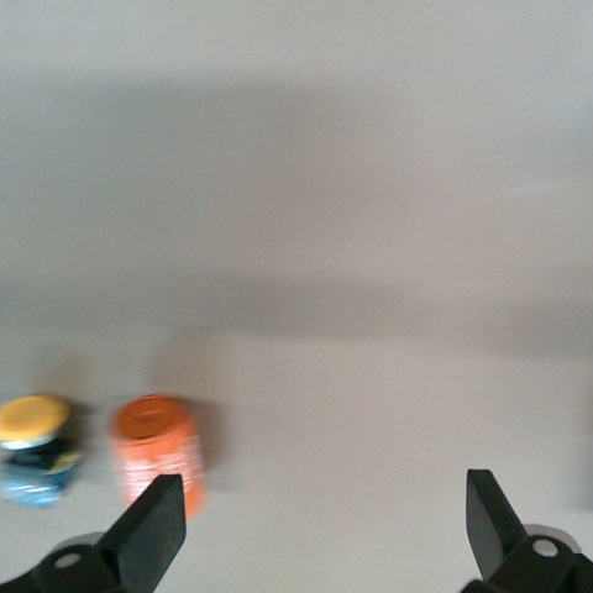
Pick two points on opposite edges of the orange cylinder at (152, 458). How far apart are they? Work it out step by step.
True size ~ 5.9 cm
Edge pixels: (118, 464), (201, 450)
Apparent size = sqrt((201 - 118)**2 + (464 - 450)**2) = 84 px
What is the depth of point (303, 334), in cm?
29.0
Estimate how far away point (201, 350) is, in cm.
30.1
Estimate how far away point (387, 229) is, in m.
0.26
